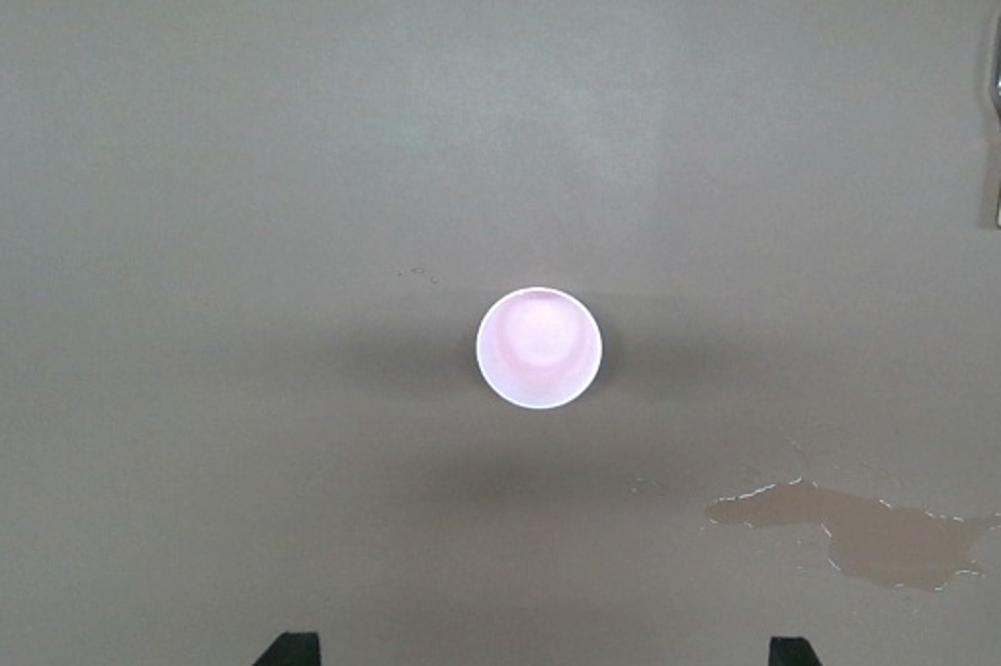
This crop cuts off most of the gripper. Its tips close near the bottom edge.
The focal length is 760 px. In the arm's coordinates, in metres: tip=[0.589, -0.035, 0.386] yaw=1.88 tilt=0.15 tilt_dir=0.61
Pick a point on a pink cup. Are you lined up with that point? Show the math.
Pink cup: at (540, 344)
Going straight down, the gripper lands at: (556, 332)
Error right in the image ~ -0.011 m
Error up in the image ~ -0.009 m
Image right, in the arm's axes = (cos(yaw), sin(yaw)) = (cos(1.88), sin(1.88)) = (-0.304, 0.953)
Image up, in the arm's axes = (-sin(yaw), cos(yaw)) = (-0.953, -0.304)
Move = error right * image right + error up * image up = -0.011 * (-0.304, 0.953) + (-0.009) * (-0.953, -0.304) = (0.012, -0.008) m
New position = tip + move = (0.589, -0.035) + (0.012, -0.008) = (0.601, -0.043) m
Length of the move = sqrt(0.012**2 + (-0.008)**2) = 0.014 m
Lined up (within 0.02 m)? 0.014 < 0.02, so yes
